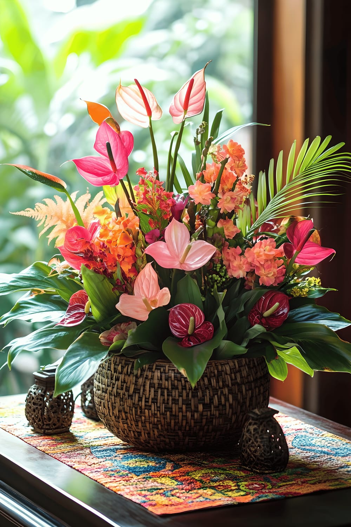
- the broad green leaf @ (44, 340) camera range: 152 centimeters
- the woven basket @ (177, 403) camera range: 148 centimeters
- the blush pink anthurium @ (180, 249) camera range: 146 centimeters
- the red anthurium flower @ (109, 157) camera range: 152 centimeters
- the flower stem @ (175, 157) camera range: 160 centimeters
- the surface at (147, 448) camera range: 156 centimeters
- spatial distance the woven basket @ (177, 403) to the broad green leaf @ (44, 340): 24 centimeters
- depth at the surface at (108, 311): 153 centimeters
